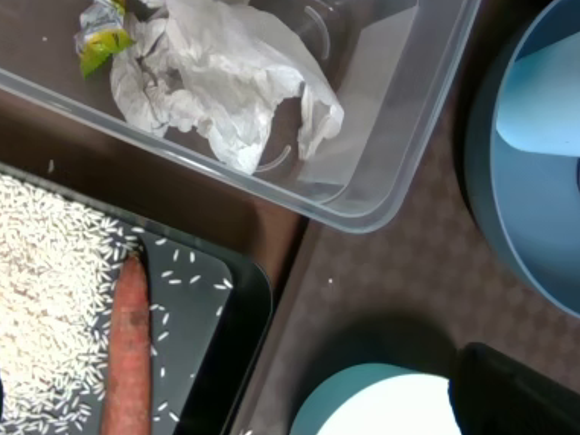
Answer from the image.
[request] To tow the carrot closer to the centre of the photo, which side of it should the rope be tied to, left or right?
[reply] right
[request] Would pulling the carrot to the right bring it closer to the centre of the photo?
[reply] yes
